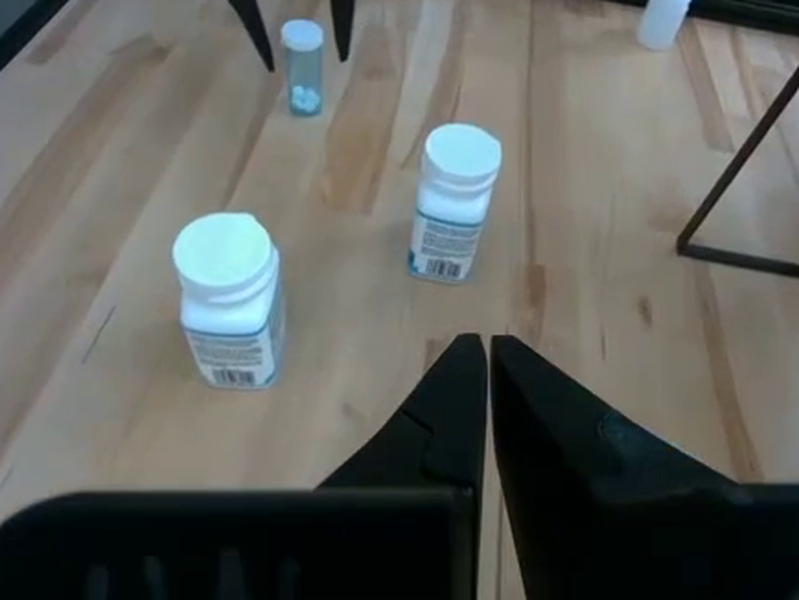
When the cap at (464, 150) is moved to the white bottle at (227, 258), does it go right or left in the photo? Answer in JSON.
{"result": "left"}
Is the white bottle less than 23 millimetres wide? Answer in JSON.
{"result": false}
Compared to the cap at (464, 150), is the white bottle down or up on screen? Answer in JSON.
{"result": "down"}
Is the cap at (464, 150) wider than a width of 20 millimetres? Answer in JSON.
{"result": true}
